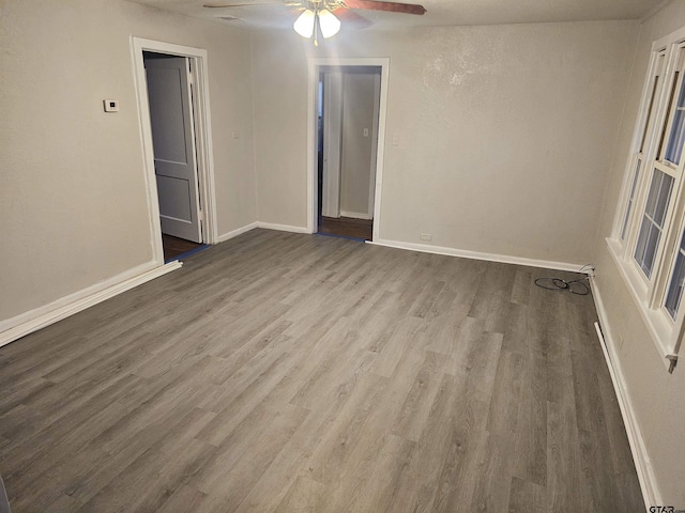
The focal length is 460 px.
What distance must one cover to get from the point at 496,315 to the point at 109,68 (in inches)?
151

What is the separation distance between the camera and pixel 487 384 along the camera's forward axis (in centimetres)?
290

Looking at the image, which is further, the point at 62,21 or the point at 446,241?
the point at 446,241

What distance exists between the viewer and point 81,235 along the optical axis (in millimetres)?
3768

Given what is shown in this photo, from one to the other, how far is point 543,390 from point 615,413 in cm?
40

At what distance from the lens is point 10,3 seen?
3.01 m

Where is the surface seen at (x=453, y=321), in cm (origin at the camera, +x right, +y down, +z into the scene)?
(91, 53, 373)

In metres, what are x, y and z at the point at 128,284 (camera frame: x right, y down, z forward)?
(-1.96, 0.26, 4.18)

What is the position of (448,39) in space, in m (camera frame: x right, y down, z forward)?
(1.11, -2.26, 4.73)

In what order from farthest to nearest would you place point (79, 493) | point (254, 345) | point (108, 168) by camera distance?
point (108, 168) → point (254, 345) → point (79, 493)

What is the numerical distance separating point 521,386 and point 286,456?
5.09 feet

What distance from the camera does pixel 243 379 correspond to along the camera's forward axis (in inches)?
113

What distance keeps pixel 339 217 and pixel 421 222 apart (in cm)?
189

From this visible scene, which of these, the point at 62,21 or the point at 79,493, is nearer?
the point at 79,493

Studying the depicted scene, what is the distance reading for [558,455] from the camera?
232cm

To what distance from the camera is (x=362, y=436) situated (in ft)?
7.97

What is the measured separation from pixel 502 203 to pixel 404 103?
1.56 metres

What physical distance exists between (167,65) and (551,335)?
4681 mm

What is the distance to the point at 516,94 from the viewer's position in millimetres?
4660

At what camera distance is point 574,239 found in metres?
4.84

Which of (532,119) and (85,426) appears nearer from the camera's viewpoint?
(85,426)

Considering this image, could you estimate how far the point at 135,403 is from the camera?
8.64 ft

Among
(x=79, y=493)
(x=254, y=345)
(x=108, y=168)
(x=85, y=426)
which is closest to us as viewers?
(x=79, y=493)
